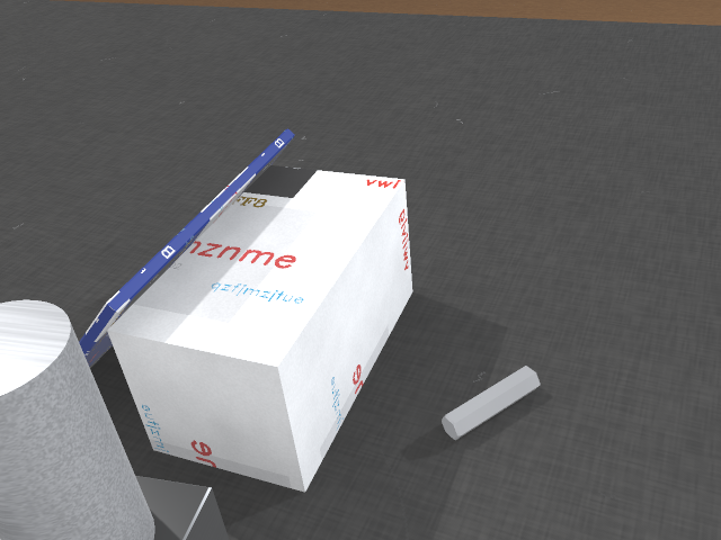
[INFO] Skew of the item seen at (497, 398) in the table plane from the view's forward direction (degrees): 59
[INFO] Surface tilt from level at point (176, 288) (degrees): 0
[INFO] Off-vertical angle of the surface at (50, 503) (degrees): 0
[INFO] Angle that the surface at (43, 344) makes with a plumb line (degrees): 90
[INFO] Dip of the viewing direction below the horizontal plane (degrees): 35
